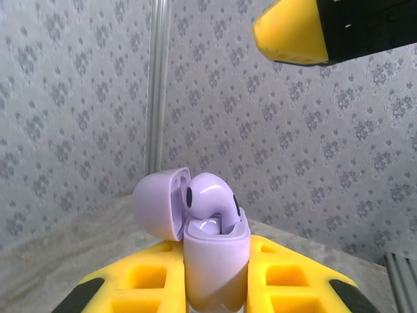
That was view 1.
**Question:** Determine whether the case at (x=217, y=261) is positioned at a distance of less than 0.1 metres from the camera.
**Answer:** Yep

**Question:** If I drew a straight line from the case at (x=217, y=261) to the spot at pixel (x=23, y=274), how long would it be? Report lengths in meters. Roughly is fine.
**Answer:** ~0.54 metres

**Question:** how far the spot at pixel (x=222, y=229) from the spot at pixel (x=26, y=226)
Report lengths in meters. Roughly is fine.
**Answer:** ~0.63 metres

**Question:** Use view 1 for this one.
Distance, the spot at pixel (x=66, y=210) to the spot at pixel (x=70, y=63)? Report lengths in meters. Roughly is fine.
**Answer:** ~0.35 metres

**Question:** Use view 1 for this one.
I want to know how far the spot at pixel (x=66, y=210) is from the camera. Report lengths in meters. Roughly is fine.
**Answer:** ~0.63 metres

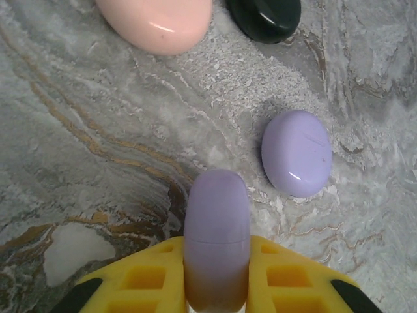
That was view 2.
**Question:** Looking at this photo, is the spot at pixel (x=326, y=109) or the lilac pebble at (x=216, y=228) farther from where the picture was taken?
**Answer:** The spot at pixel (x=326, y=109)

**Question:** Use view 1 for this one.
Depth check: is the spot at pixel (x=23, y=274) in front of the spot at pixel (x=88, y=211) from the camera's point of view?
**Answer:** Yep

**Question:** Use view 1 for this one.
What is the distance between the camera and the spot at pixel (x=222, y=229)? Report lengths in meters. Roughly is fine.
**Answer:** ~0.08 metres

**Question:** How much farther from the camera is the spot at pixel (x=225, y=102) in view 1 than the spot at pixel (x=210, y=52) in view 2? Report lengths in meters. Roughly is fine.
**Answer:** 0.61 metres

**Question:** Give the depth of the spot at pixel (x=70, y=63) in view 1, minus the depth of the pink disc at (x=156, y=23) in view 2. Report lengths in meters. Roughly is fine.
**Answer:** 0.45 metres

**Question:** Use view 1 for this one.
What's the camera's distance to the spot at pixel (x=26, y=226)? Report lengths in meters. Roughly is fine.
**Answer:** ~0.54 metres

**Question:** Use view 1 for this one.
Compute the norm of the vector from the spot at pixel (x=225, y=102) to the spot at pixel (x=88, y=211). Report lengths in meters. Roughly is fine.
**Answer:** ~0.47 metres

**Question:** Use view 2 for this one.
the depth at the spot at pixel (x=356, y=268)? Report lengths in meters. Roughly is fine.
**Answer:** ~0.19 metres

